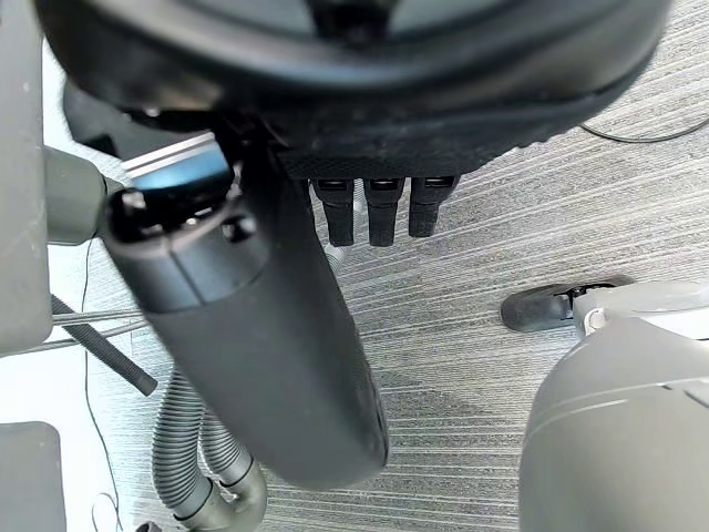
Q: What's the distance from my viewpoint to the spot at (415, 395)? Round it.
A: 64 cm
Q: Give the depth of the spot at (423, 479) relative to the camera. Round it.
A: 63 cm
Q: Distance from camera: which is greater, the spot at (546, 467) or the spot at (183, 436)?
A: The spot at (183, 436)
Q: What's the 3D distance the spot at (183, 436) to the spot at (348, 229)? Round it.
A: 32 cm
Q: Is it the spot at (348, 229) or the spot at (649, 264) that's closer to the camera?
A: The spot at (348, 229)
Q: How far is the spot at (552, 425) from me, looking through this camera? Round it.
A: 13 cm
